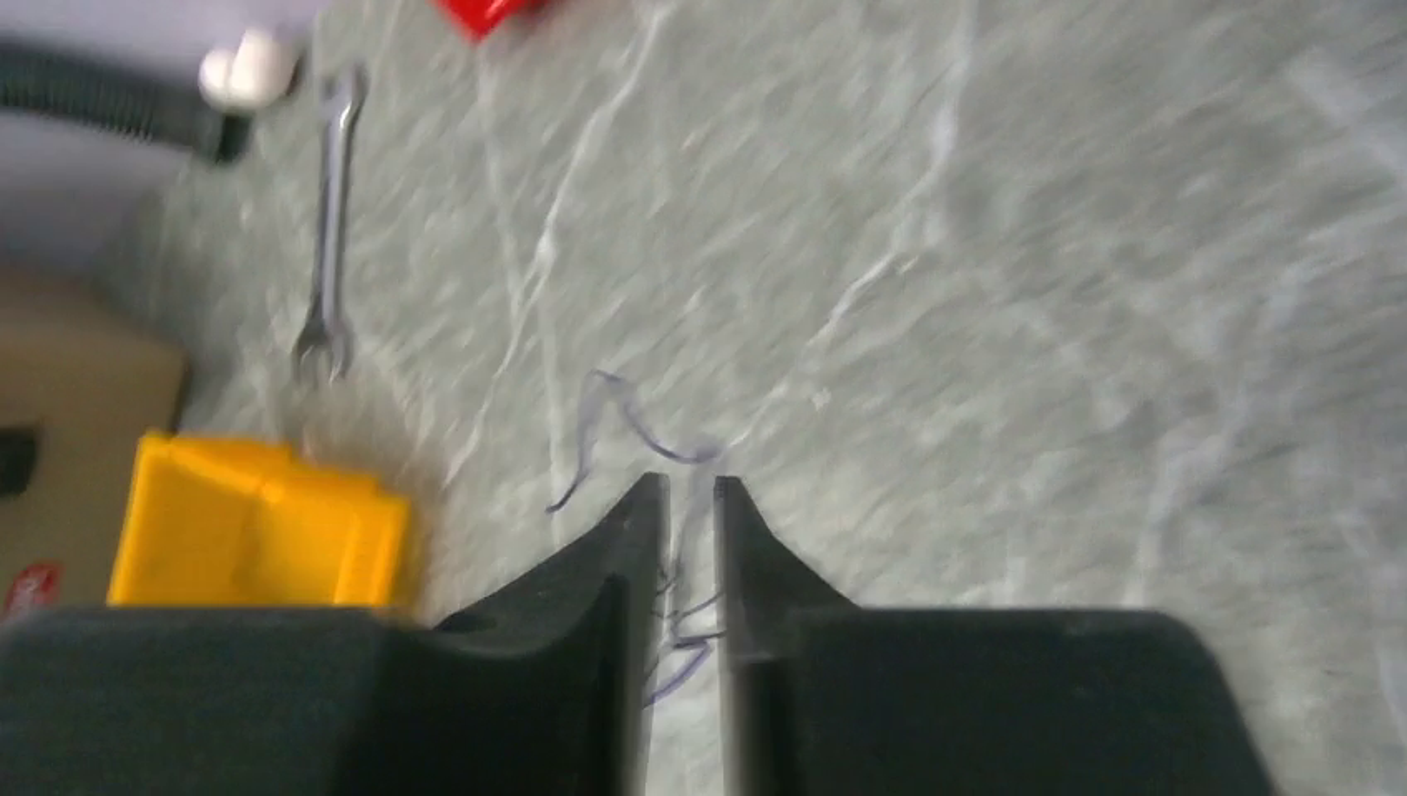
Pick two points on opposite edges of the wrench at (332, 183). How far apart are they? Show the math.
True span: about 19.4 cm
Opposite edges: (323, 345), (339, 73)
Span in the image = sqrt((339 - 323)^2 + (345 - 73)^2) = 272 px
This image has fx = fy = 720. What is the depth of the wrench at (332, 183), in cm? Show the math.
Distance from the camera = focal length * true span / span in the image = 720 * 19.4 / 272 = 51.4 cm
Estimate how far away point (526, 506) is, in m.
0.41
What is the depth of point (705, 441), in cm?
36.3
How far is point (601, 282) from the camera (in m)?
0.40
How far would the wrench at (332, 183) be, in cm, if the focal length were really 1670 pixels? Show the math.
Distance from the camera = focal length * true span / span in the image = 1670 * 19.4 / 272 = 119.1 cm
